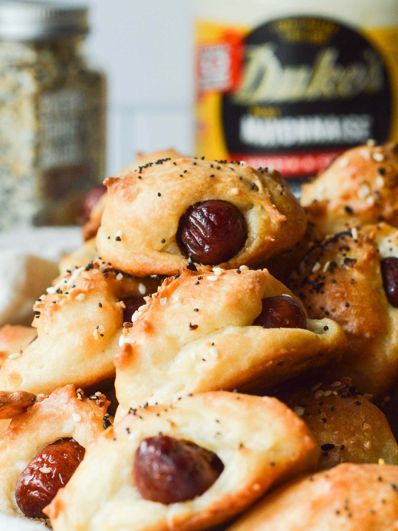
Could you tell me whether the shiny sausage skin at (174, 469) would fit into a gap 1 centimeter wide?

no

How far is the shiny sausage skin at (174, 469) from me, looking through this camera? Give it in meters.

approximately 0.227 meters

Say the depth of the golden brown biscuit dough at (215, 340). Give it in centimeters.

approximately 24.9 centimeters

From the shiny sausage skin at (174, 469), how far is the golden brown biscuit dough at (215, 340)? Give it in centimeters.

approximately 3.9 centimeters

